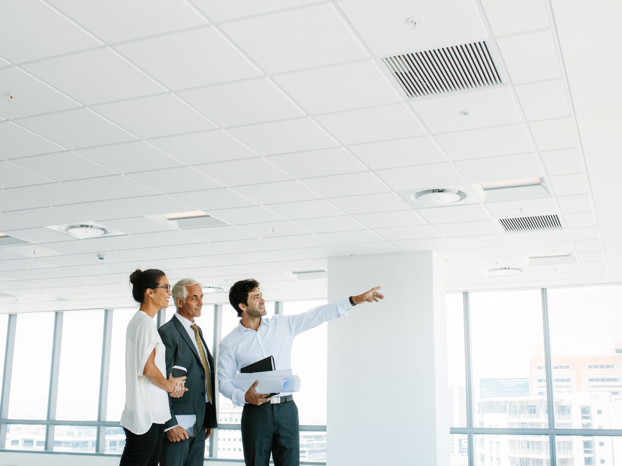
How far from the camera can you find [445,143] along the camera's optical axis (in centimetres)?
487

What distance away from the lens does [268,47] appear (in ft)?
11.7

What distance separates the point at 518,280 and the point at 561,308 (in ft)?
3.56

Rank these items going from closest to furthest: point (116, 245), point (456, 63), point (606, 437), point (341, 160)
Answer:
point (456, 63) → point (341, 160) → point (116, 245) → point (606, 437)

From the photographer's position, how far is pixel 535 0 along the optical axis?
312cm

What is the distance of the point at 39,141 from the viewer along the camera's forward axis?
486cm

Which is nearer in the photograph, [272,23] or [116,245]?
[272,23]

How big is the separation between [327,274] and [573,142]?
16.8 ft

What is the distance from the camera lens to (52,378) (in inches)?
540

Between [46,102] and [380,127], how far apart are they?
7.39 feet

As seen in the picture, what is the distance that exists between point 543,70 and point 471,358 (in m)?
7.95

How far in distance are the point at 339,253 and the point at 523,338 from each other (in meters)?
4.09

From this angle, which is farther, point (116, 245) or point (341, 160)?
point (116, 245)

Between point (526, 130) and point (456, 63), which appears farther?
point (526, 130)

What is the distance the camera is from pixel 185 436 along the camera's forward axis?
10.3ft

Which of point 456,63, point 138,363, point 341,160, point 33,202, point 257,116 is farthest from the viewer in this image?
point 33,202

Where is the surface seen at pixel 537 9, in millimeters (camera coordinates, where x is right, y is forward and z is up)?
(1106, 3190, 1092)

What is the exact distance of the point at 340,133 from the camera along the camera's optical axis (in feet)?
15.4

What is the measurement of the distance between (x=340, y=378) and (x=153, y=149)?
454 centimetres

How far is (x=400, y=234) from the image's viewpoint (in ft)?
24.7

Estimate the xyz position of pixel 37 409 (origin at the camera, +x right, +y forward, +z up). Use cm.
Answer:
(-582, 1374, -376)

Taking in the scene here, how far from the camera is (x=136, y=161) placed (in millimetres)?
5261

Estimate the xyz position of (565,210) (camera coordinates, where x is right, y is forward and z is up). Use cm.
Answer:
(253, 651, 22)
